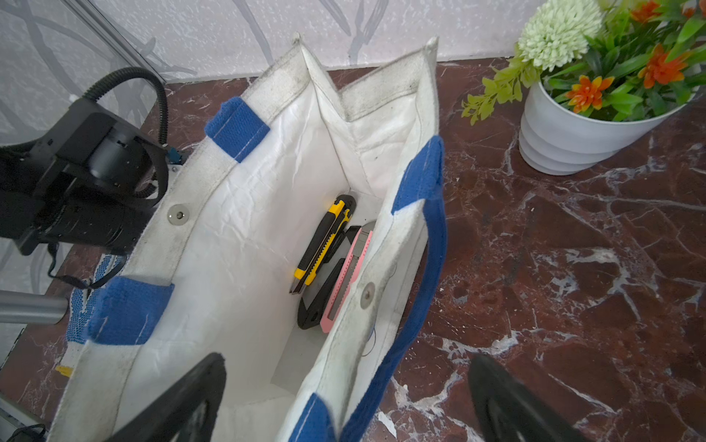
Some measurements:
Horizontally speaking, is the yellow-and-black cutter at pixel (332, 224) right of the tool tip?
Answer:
nope
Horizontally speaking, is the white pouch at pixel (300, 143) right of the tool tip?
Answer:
nope
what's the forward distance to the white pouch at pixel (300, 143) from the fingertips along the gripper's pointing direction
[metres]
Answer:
The white pouch at pixel (300, 143): 0.19 m.
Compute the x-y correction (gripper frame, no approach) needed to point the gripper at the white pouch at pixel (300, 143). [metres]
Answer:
The in-plane displacement from the gripper axis to the white pouch at pixel (300, 143) amounts to 0.05 m to the left and 0.04 m up.
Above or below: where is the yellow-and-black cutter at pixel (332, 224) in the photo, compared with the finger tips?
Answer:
In the photo, the yellow-and-black cutter at pixel (332, 224) is above the finger tips.
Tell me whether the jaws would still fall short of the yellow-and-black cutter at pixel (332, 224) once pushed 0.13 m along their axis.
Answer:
yep
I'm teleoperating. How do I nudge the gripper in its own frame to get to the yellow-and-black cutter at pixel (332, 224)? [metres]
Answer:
It's 0.02 m to the left, 0.08 m down and 0.26 m forward.
